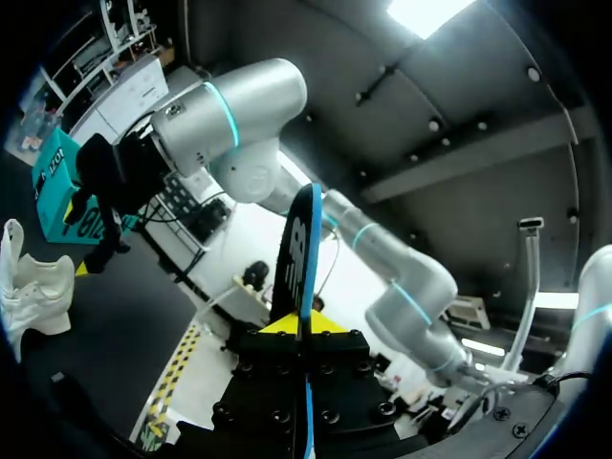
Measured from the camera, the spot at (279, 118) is 221 mm away.
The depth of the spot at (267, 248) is 3089 mm.
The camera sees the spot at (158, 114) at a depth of 142 mm.
